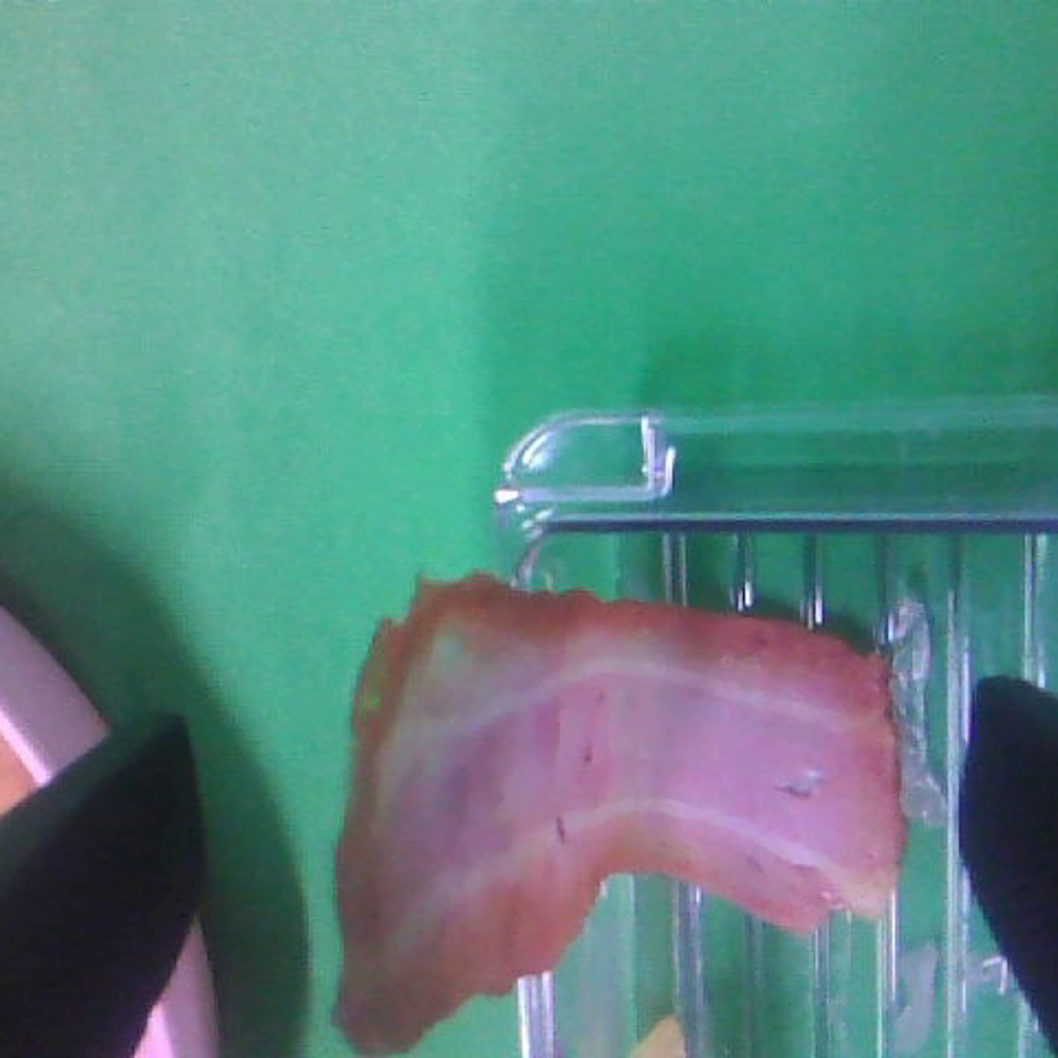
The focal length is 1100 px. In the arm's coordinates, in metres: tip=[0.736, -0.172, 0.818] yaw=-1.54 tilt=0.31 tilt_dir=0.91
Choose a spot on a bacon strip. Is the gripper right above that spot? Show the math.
Bacon strip: pixel (552, 743)
Going straight down, the gripper lands at: (629, 648)
Error right in the image ≈ -0.005 m
Error up in the image ≈ -0.004 m
Image right, in the arm's axes = (cos(yaw), sin(yaw)) = (cos(-1.54), sin(-1.54)) = (0.031, -1.000)
Image up, in the arm's axes = (-sin(yaw), cos(yaw)) = (1.000, 0.031)
Move = error right * image right + error up * image up = -0.005 * (0.031, -1.000) + (-0.004) * (1.000, 0.031) = (-0.004, 0.005) m
Goal = tip + move = (0.736, -0.172) + (-0.004, 0.005) = (0.732, -0.167) m
Length of the move = sqrt((-0.004)^2 + 0.005^2) = 0.006 m
Lined up (within 0.02 m)? 0.006 < 0.02, so yes
